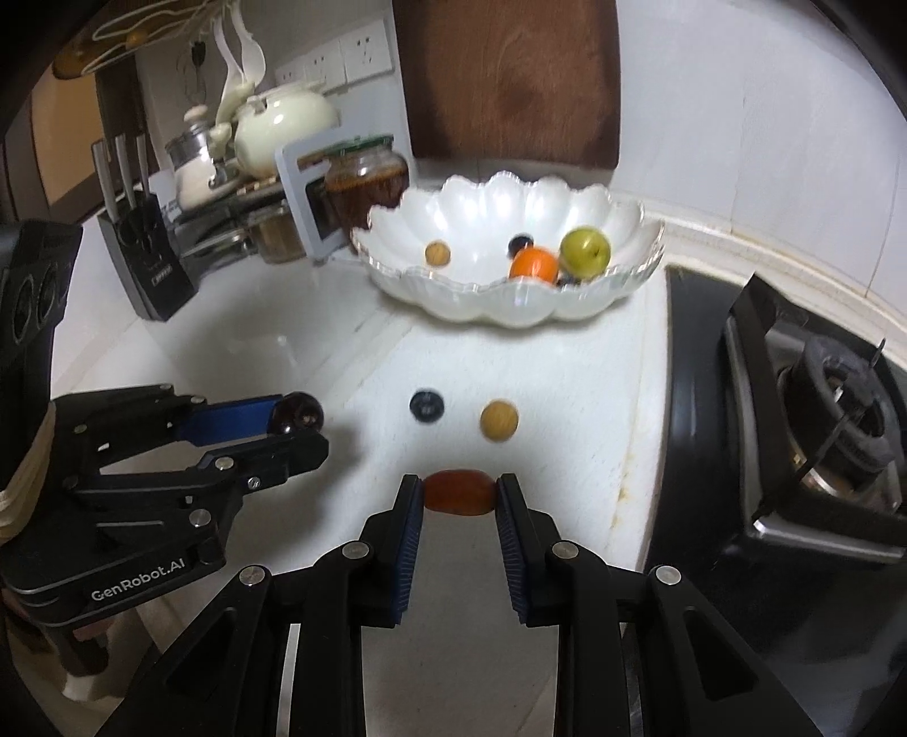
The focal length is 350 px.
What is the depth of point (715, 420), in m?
0.186
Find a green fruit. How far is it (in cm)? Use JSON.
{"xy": [584, 249], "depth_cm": 27.4}
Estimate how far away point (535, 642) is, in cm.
12.5
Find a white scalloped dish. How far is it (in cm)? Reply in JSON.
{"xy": [477, 218], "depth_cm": 38.5}
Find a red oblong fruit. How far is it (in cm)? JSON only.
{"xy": [464, 492], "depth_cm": 12.0}
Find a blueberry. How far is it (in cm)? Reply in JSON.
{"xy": [426, 405], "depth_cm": 21.5}
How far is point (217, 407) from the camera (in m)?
0.130
